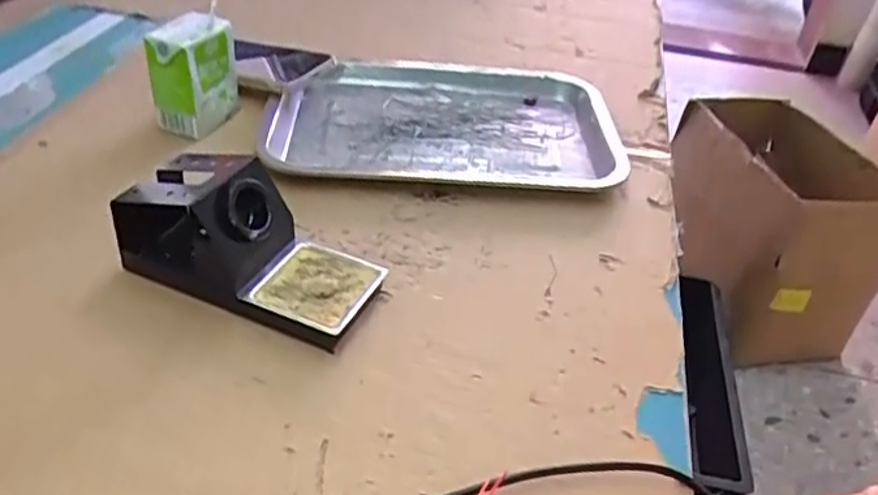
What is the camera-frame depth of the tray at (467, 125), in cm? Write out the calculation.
Edge pixels: (260, 128), (625, 146)
True size parallel to the image plane ≈ 33.0 cm
Size in the image = √((625 - 260)² + (146 - 128)²) = 365 px
Focal length ≈ 740 px
Distance = focal length × true size / size in the image = 740 × 33.0 / 365 = 66.9 cm
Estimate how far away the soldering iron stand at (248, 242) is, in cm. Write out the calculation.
Edge pixels: (124, 190), (379, 292)
True size parallel to the image plane ≈ 17.6 cm
Size in the image = √((379 - 124)² + (292 - 190)²) = 275 px
Distance = focal length × true size / size in the image = 740 × 17.6 / 275 = 47.4 cm
